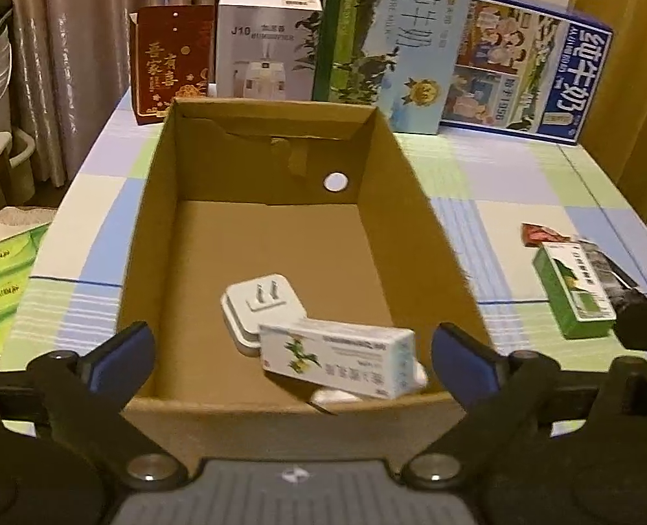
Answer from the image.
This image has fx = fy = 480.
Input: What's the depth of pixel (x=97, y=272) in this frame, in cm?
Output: 43.4 centimeters
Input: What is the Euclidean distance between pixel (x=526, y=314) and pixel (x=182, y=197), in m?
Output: 0.395 meters
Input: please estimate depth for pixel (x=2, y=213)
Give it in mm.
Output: 825 millimeters
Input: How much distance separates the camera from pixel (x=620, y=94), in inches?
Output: 32.4 inches
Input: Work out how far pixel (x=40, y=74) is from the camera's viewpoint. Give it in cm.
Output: 134.9 centimeters
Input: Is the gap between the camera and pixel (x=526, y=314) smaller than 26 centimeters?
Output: no
